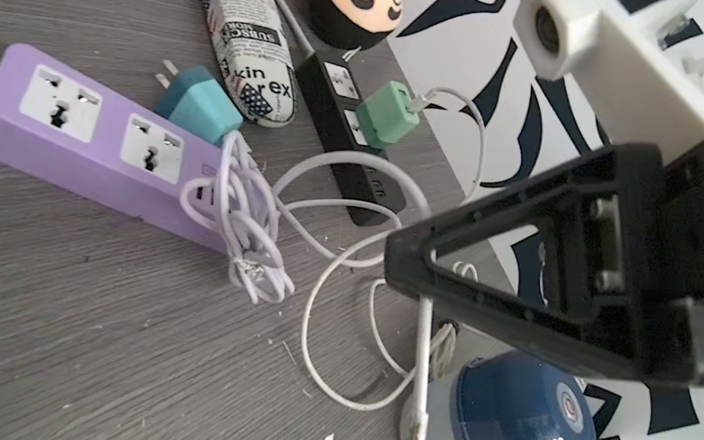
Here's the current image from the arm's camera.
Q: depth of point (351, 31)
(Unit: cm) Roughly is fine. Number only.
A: 54
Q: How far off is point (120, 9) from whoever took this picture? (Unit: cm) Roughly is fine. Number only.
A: 36
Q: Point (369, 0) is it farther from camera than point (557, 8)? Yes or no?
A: Yes
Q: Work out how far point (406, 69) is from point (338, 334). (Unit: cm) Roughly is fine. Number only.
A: 48
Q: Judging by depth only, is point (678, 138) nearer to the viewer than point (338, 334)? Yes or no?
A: Yes
